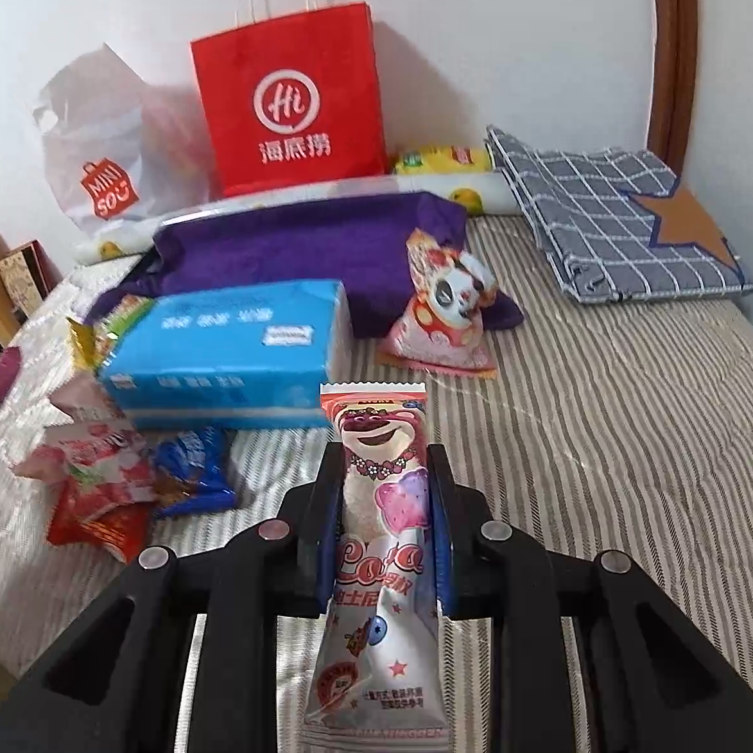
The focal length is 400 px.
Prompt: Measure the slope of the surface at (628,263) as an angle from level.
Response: 5 degrees

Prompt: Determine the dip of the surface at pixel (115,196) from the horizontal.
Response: 81 degrees

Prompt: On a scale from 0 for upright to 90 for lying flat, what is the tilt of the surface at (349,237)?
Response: 87 degrees

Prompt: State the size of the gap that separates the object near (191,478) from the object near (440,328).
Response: 11.6 cm

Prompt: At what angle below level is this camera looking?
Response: 45 degrees

